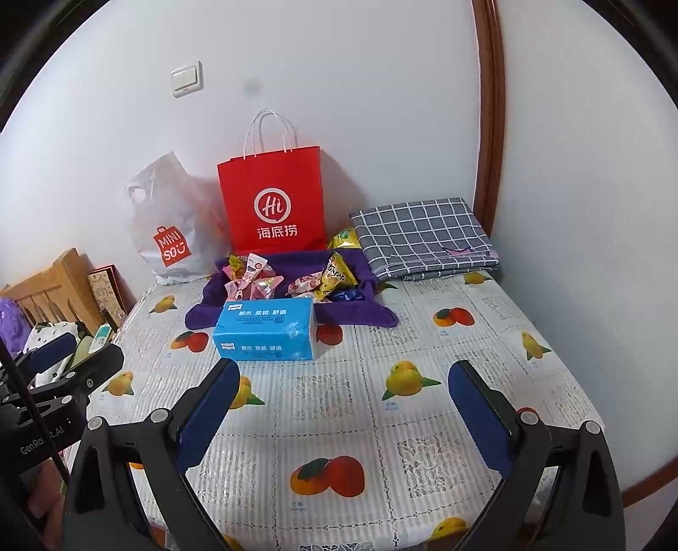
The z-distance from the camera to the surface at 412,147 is 59.7 cm.
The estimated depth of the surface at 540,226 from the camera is 48.8 cm.
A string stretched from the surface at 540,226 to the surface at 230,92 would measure 81.7 cm.
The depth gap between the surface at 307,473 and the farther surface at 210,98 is 21.4 cm.
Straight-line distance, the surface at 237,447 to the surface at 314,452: 9.9 cm.
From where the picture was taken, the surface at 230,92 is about 45.6 cm away.
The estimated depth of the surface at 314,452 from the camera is 26.2 cm.
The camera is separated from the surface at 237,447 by 26.1 cm.
